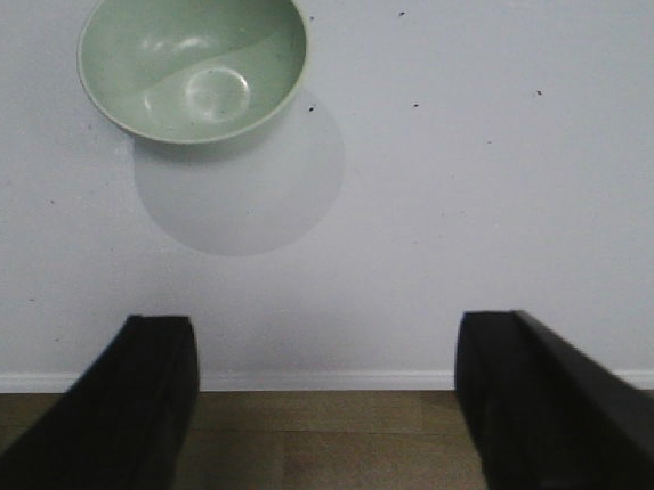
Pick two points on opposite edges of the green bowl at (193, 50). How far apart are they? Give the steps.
Physical span ~ 13.5 cm
Edges: (79, 52), (306, 52)
Span in pixels = 306 - 79 = 227 px
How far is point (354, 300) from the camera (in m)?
0.329
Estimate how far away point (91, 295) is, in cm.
32.6
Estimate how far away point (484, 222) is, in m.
0.351
